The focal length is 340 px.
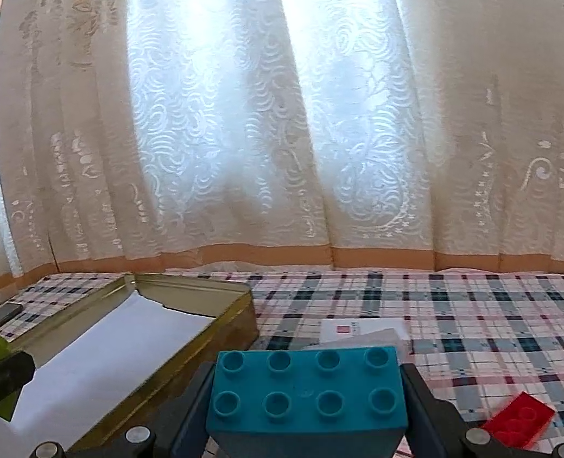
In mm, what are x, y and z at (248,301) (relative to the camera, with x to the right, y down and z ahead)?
(-32, 68, 312)

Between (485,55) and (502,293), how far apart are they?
1.030 ft

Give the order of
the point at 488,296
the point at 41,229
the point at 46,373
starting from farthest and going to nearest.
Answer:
the point at 41,229 → the point at 488,296 → the point at 46,373

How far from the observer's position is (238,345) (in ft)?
0.948

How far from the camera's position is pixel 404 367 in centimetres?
9.8

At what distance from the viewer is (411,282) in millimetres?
410

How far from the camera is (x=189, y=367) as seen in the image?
0.225 m

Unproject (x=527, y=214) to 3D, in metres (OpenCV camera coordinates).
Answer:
(0.341, -0.035, 0.376)

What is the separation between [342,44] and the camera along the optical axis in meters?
0.382

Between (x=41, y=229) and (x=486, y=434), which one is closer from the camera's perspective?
(x=486, y=434)

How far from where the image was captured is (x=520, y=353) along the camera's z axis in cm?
23.3

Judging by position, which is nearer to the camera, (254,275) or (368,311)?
(368,311)

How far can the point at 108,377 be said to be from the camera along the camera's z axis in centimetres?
26.0

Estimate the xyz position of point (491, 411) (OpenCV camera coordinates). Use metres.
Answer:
(0.151, 0.126, 0.179)

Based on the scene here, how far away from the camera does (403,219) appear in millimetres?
433

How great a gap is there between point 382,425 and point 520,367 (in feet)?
0.760

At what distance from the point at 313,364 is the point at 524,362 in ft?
0.810

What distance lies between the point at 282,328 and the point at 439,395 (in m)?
0.178

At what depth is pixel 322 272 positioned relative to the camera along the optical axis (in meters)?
0.470

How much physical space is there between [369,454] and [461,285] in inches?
14.23

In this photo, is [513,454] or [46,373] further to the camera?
[46,373]

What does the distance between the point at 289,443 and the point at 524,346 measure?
0.920ft

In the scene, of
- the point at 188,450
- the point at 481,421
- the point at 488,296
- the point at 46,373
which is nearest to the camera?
the point at 188,450
